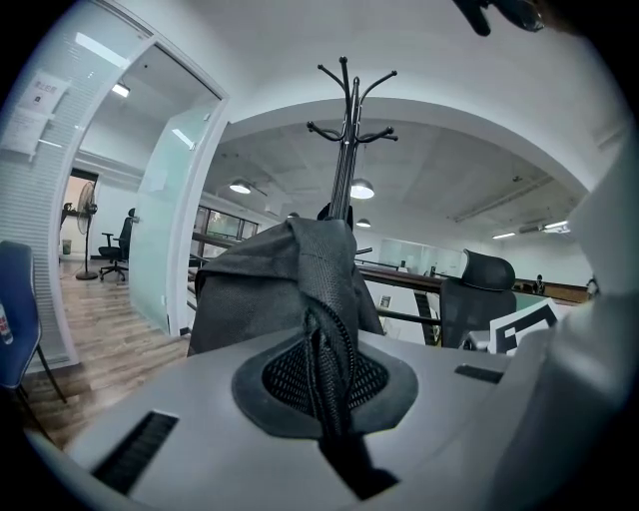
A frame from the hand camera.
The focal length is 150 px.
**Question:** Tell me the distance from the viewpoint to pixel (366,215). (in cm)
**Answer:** 516.2cm.

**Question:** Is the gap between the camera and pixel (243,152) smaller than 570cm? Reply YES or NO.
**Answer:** YES.

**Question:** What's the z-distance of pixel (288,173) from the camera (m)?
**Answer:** 3.966m.

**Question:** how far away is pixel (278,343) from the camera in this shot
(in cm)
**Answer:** 8.3cm.

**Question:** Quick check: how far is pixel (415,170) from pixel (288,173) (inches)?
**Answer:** 132.3in.

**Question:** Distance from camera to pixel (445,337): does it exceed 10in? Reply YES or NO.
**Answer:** YES.

